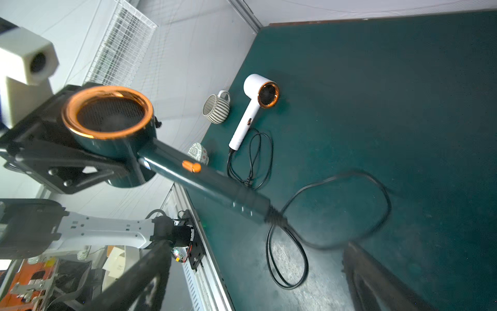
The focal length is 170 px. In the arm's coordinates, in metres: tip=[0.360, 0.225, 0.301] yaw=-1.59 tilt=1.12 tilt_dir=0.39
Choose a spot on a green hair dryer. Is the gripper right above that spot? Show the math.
Green hair dryer: at (204, 177)
Going straight down, the gripper lands at: (364, 255)
Error right in the image ≈ -0.088 m
Error up in the image ≈ 0.068 m
Image right, in the arm's axes = (cos(yaw), sin(yaw)) = (cos(-1.59), sin(-1.59)) = (-0.019, -1.000)
Image up, in the arm's axes = (-sin(yaw), cos(yaw)) = (1.000, -0.019)
Move = error right × image right + error up × image up = -0.088 × (-0.019, -1.000) + 0.068 × (1.000, -0.019) = (0.070, 0.087) m
New position = tip + move = (0.360, 0.225) + (0.070, 0.087) = (0.430, 0.312) m
Distance to move = √(0.070² + 0.087²) = 0.112 m
Lined up (within 0.02 m)? 0.112 ≥ 0.02, so no
